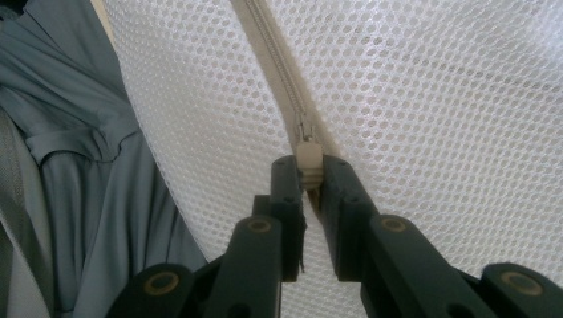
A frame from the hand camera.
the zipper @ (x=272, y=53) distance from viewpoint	11.0 centimeters
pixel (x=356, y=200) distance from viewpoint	7.4 centimeters
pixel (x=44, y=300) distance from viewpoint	20.3 centimeters
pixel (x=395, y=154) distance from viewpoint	13.0 centimeters
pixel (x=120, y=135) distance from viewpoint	22.7 centimeters
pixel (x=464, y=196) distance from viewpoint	13.5 centimeters
